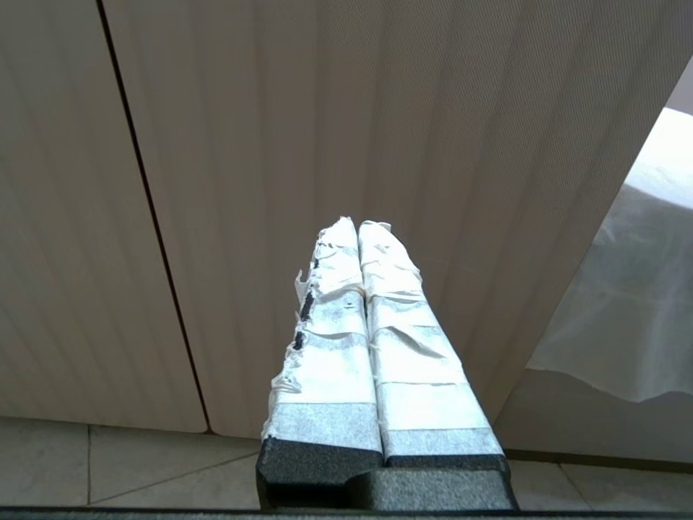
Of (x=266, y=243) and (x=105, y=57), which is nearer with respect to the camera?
(x=105, y=57)

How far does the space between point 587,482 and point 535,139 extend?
634 millimetres

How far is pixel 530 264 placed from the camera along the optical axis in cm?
47.9

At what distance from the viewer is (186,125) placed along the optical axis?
381 millimetres

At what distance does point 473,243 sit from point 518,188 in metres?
0.067

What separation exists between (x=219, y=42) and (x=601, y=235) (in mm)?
400

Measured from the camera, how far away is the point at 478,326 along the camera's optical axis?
54.2 centimetres

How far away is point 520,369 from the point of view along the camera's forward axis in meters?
0.593

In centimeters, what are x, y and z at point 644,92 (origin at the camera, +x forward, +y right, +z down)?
(36.5, 21.9, -12.3)

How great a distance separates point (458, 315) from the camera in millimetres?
529

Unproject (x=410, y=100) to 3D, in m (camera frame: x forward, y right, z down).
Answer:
(0.368, 0.048, -0.121)

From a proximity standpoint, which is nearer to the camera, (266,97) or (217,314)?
(266,97)

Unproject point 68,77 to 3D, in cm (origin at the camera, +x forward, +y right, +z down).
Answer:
(35.5, -21.6, -14.1)

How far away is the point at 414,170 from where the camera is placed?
40.9cm

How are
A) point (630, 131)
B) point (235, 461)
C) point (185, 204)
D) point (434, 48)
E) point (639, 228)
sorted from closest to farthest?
1. point (434, 48)
2. point (630, 131)
3. point (185, 204)
4. point (639, 228)
5. point (235, 461)

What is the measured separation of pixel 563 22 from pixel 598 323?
0.340 meters

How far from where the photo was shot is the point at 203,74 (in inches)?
13.95

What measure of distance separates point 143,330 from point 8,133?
0.257 metres

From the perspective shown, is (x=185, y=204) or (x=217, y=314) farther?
(x=217, y=314)

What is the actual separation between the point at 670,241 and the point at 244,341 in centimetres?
46.3

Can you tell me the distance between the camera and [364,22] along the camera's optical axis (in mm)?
331

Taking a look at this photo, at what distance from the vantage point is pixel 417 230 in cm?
45.0

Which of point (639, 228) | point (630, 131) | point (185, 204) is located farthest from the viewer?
point (639, 228)
